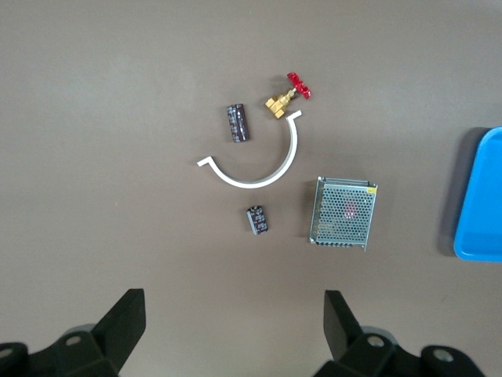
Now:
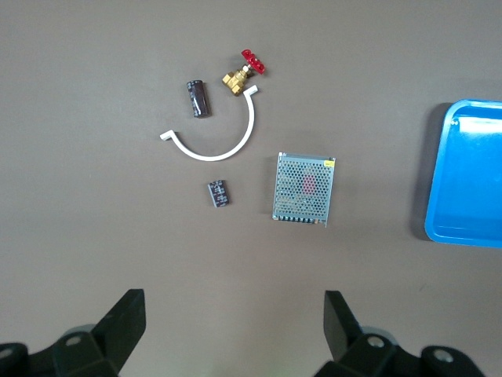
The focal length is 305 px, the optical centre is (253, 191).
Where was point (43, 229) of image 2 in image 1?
[64, 262]
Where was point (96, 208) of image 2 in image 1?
[123, 238]
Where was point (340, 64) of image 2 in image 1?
[383, 87]
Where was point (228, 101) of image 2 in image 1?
[268, 124]
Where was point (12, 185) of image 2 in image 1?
[26, 216]
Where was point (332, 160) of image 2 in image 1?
[374, 187]
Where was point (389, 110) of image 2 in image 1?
[426, 134]
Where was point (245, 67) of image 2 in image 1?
[291, 92]
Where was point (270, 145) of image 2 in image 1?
[309, 170]
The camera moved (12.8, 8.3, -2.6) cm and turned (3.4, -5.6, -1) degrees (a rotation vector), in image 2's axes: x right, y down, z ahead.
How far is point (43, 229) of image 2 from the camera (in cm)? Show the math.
Same point in image 1: (64, 262)
Lens distortion: small
With the camera's turn undone = (64, 262) rotated by (-3.4, 5.6, 1) degrees = (99, 274)
Shift in x = 99 - 43 = 56 px
Pixels from centre = 99 - 253 = -154 px
Depth = (focal length * move right - pixels from centre * move ahead) / shift = (305 * 12.8 - (-154) * (-2.6)) / 56 = (3904 - 400.4) / 56 = 3503.6 / 56 = 62.6 cm
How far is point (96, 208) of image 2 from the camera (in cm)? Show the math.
Same point in image 1: (123, 238)
Lens distortion: small
With the camera's turn undone = (123, 238) rotated by (-3.4, 5.6, 1) degrees = (155, 253)
Shift in x = 155 - 96 = 59 px
Pixels from centre = 155 - 253 = -98 px
Depth = (focal length * move right - pixels from centre * move ahead) / shift = (305 * 12.8 - (-98) * (-2.6)) / 59 = (3904 - 254.8) / 59 = 3649.2 / 59 = 61.9 cm
